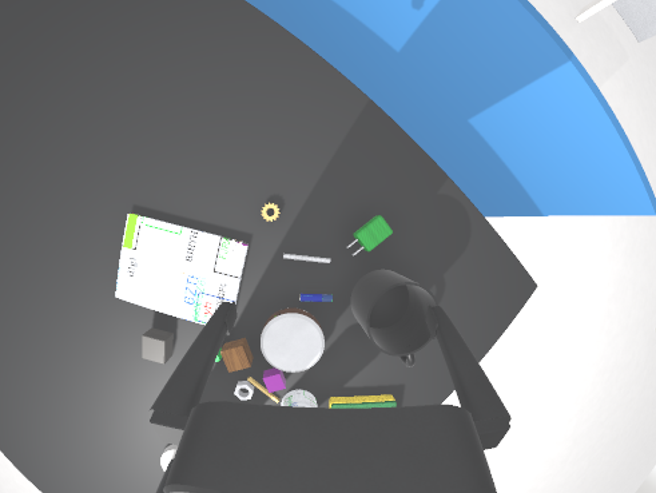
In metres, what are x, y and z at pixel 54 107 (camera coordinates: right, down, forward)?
(-0.465, -0.235, 0.369)

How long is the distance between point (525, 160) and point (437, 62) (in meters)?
0.253

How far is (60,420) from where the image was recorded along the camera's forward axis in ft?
1.322

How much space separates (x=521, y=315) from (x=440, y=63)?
3.576 feet

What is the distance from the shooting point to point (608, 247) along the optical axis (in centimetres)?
120.0

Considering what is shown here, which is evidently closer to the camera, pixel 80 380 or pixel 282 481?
pixel 282 481

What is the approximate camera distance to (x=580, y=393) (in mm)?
1251

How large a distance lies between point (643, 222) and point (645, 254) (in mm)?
199

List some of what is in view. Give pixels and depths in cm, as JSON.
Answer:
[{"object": "gear", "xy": [265, 211], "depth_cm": 41.1}, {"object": "block", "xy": [237, 354], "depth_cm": 39.9}, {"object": "cube", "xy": [274, 380], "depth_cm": 41.5}, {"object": "battery", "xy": [315, 297], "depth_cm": 42.7}, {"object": "can", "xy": [291, 340], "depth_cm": 40.3}, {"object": "plug", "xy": [372, 234], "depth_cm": 41.1}]

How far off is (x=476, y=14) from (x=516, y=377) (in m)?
1.388

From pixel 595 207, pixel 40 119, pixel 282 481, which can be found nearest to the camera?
pixel 282 481

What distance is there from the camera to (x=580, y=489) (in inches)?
54.20

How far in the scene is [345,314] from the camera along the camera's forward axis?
44.4 centimetres

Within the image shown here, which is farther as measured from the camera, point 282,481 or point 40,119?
point 40,119

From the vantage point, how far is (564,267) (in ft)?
3.826

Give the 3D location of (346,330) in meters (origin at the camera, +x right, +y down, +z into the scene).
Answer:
(0.026, 0.120, 0.446)

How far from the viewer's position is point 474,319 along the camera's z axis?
1.535 ft

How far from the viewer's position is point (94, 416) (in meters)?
0.411
